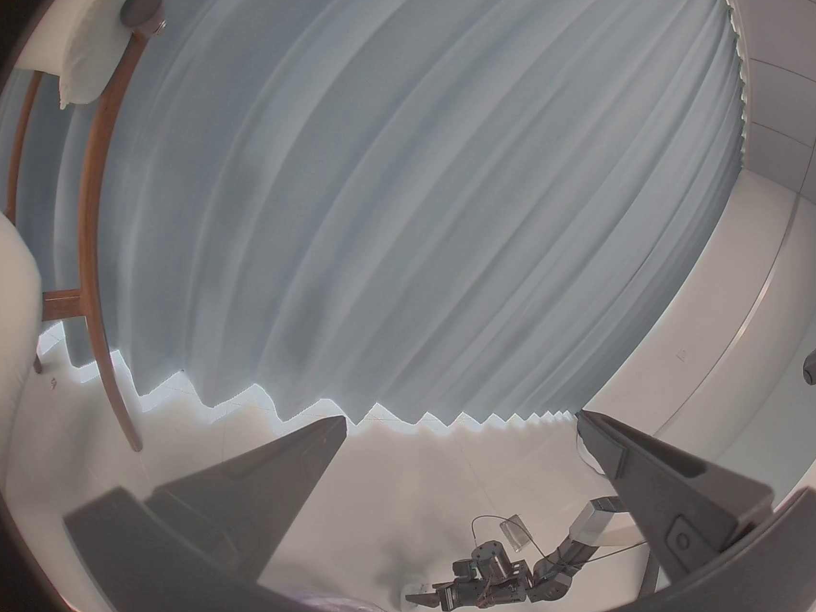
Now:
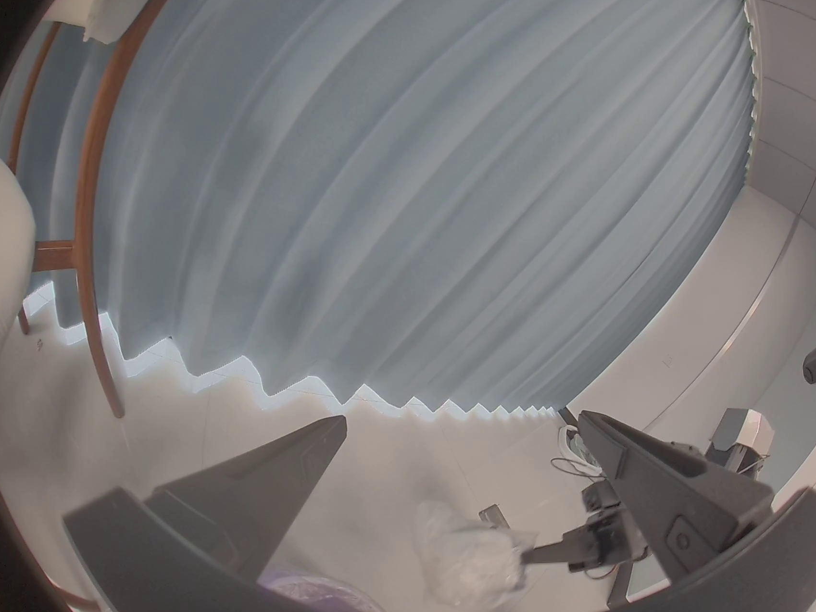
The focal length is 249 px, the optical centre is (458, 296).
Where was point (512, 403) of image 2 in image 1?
[527, 410]
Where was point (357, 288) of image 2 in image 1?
[362, 310]
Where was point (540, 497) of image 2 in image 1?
[560, 503]
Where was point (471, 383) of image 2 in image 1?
[484, 394]
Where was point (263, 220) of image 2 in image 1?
[265, 253]
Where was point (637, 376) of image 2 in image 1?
[651, 373]
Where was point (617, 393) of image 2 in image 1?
[631, 393]
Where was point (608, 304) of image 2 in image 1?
[615, 304]
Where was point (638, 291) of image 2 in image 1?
[645, 288]
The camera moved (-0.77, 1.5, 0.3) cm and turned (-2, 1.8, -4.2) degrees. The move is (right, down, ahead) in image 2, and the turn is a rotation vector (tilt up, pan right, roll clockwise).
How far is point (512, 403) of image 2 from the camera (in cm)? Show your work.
Same point in image 1: (527, 410)
Lens distortion: too large to triangulate
Estimated depth ≈ 122.6 cm
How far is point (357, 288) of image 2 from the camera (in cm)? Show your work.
Same point in image 1: (362, 310)
Lens distortion: small
With the camera's turn undone = (362, 310) rotated by (2, -1.8, 4.2) degrees = (353, 294)
Disparity in y = 294 − 288 = 6 px, too small to triangulate
Estimated depth ≈ 50.2 cm
